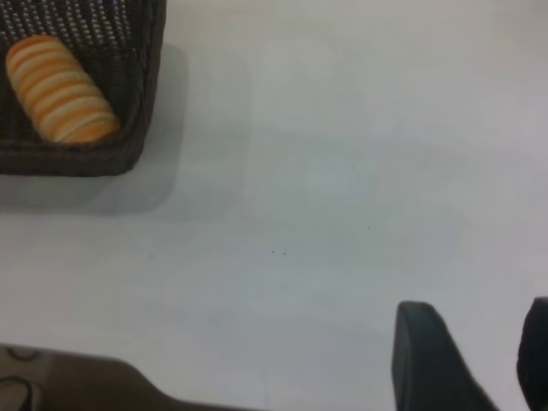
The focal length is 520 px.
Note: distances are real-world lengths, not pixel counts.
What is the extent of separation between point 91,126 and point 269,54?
8.08 inches

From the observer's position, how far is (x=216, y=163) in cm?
48.9

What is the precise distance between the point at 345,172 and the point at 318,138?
0.145 feet

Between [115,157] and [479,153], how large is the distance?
1.077 ft

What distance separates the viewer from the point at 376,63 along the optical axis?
1.768ft

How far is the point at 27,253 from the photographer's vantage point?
17.69 inches

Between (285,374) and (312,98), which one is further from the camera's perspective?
(312,98)

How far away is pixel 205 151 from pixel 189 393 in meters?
0.217

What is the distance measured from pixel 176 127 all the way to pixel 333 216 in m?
0.175

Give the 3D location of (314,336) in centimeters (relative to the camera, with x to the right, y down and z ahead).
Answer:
(3.6, 10.2, 42.0)

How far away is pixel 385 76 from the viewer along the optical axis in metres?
0.532

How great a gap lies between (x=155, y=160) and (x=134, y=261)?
10.1 cm

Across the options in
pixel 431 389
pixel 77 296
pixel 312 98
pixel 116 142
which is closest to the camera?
pixel 431 389

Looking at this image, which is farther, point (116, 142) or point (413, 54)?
point (413, 54)

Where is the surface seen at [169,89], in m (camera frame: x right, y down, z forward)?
(-0.100, -0.121, 0.525)

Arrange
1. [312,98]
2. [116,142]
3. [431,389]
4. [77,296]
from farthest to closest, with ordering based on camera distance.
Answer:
[312,98] → [77,296] → [116,142] → [431,389]

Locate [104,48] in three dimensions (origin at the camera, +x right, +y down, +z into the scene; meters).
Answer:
(-0.167, -0.163, 0.529)

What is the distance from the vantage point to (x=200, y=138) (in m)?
0.500

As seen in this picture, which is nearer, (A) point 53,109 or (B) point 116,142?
(B) point 116,142

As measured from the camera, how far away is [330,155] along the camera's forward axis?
493 millimetres

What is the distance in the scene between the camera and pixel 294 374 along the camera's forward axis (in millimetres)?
407

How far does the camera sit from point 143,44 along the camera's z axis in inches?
16.97

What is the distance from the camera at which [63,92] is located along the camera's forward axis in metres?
0.449
